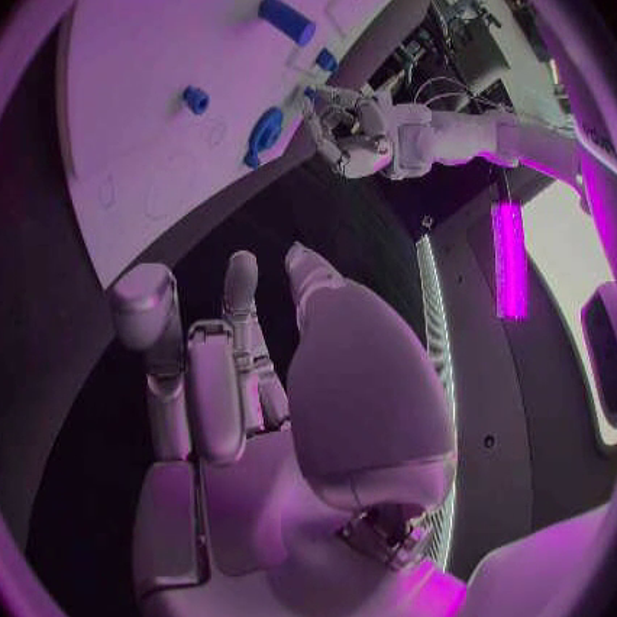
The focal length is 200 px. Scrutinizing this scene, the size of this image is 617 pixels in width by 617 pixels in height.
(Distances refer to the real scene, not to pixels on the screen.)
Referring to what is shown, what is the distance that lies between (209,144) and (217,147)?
0.74 inches

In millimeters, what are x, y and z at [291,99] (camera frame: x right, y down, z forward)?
(-22, -254, 231)

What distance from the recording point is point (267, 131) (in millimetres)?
224

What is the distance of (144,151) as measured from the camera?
0.299 feet

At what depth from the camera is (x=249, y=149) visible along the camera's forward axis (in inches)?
9.32

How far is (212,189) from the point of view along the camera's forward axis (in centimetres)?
22.6

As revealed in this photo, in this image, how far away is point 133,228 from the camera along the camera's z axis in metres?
0.129

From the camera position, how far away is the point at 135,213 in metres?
0.121

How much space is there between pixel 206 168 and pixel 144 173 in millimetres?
91

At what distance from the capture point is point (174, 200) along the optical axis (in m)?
0.166

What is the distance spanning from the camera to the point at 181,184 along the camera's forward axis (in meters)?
0.162

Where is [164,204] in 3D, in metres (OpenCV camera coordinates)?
(-0.145, -0.086, 0.155)

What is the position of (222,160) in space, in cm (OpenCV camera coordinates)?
(-10.4, -14.7, 20.0)

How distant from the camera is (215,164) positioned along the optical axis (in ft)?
0.634
